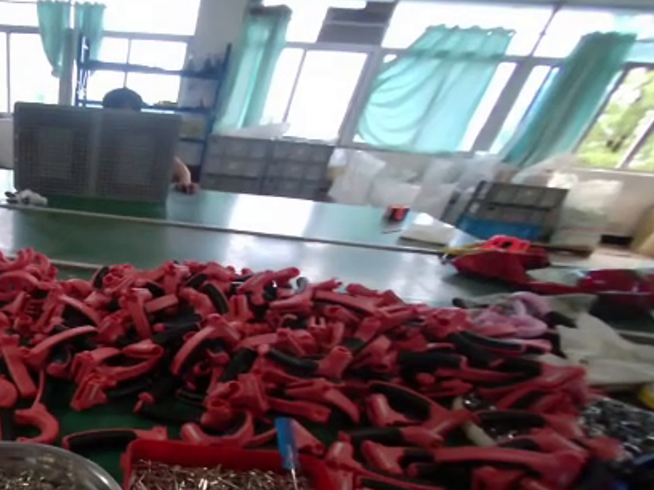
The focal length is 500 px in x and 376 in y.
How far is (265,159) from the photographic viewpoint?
550.4 cm

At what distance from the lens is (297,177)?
565.5cm

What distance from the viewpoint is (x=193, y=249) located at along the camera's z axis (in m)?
6.990

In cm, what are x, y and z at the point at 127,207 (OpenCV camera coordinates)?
(-75.4, -22.7, 194.1)

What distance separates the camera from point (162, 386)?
533 millimetres

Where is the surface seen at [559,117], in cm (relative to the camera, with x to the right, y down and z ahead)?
(217.5, -165.0, 718.1)

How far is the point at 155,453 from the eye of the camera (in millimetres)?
407

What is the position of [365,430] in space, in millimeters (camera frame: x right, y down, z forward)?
(48, 265, 564)

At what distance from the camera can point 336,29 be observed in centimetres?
603.2

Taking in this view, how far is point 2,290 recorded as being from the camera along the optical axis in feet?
2.037

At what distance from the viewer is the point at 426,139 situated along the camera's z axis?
705.7 cm

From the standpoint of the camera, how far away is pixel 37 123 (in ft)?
5.406
